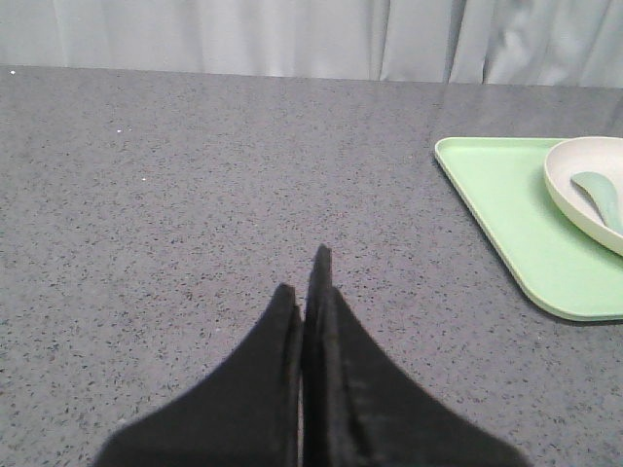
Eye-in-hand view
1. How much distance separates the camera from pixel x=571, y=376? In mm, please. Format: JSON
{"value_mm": 315}
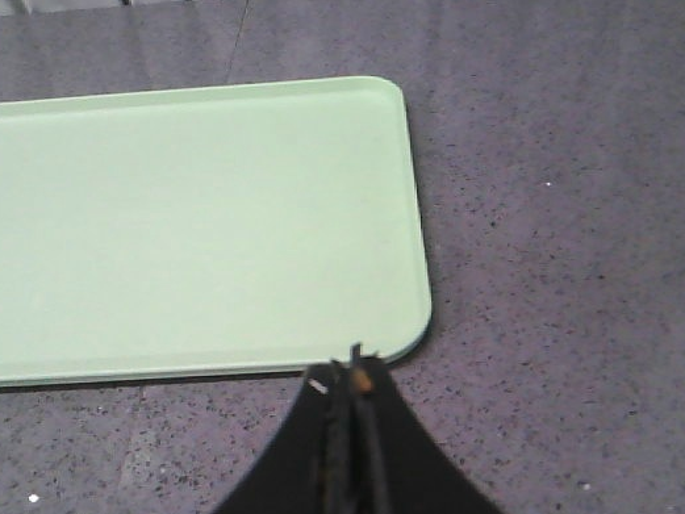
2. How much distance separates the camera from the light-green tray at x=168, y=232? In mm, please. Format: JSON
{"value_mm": 397}
